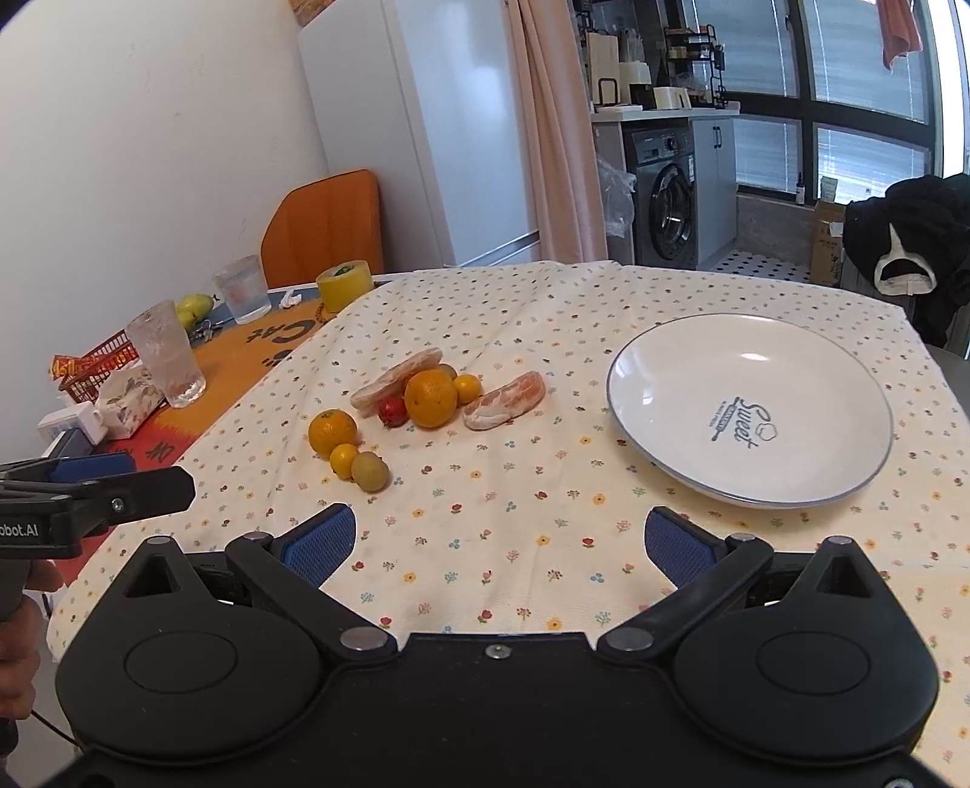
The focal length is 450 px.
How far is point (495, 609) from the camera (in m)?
0.221
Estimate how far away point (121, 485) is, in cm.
13.6
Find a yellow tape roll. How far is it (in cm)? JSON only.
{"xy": [345, 283], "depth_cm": 59.4}
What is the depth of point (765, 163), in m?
2.096
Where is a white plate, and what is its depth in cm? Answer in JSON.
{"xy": [756, 411], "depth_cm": 29.3}
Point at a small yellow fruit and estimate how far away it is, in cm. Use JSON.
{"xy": [341, 458], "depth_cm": 31.4}
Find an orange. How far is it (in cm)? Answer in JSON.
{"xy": [429, 395], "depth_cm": 33.6}
